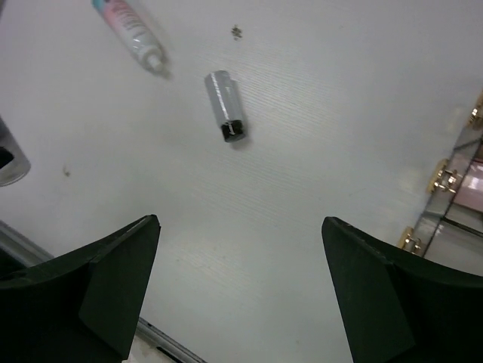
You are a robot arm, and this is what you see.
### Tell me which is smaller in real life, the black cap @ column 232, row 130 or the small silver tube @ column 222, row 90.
black cap

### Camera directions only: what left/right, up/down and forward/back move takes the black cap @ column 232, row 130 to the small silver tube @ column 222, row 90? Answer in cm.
left 1.3 / up 5.3 / forward 0.5

